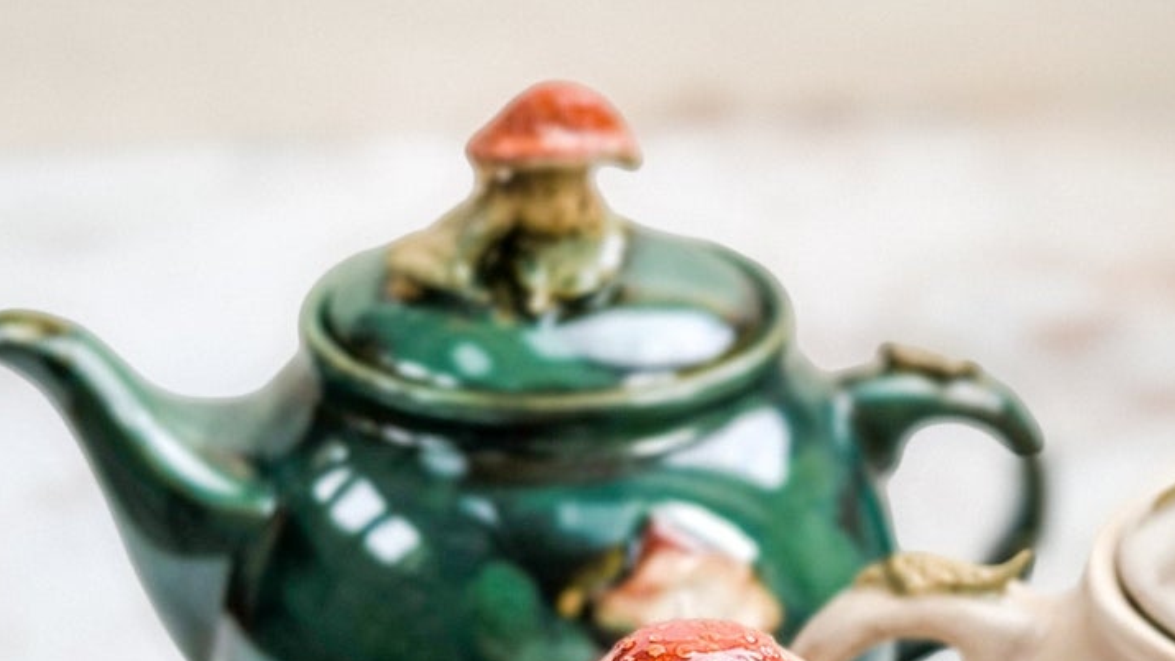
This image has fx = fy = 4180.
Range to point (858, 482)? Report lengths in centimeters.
89.4 cm.

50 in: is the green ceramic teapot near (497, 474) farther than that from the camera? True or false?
False.

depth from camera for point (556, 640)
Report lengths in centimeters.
84.3 cm.

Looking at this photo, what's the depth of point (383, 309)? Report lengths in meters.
0.850 m.

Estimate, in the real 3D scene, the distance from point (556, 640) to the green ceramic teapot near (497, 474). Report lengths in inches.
1.4 in.

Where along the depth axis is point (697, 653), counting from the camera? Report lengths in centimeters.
59.6 cm.

